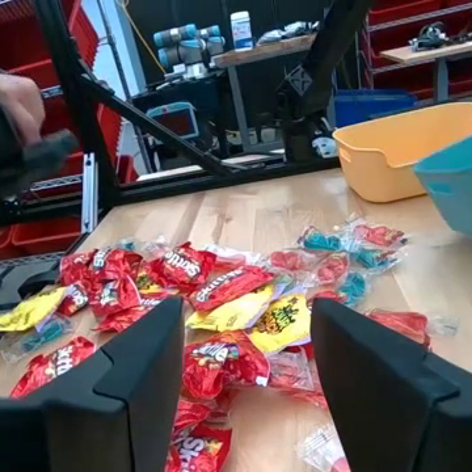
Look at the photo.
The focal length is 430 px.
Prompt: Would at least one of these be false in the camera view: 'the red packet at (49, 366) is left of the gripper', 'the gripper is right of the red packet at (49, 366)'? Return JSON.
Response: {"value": "no"}

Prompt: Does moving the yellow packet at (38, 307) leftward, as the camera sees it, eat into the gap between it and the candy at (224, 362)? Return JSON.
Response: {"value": "no"}

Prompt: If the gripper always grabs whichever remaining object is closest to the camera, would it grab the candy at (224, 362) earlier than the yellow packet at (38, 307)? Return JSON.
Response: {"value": "yes"}

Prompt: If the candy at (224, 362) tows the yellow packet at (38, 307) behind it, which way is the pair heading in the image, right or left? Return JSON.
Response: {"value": "right"}

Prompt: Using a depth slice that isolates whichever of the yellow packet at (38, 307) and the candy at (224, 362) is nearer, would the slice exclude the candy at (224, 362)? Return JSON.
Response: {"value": "no"}

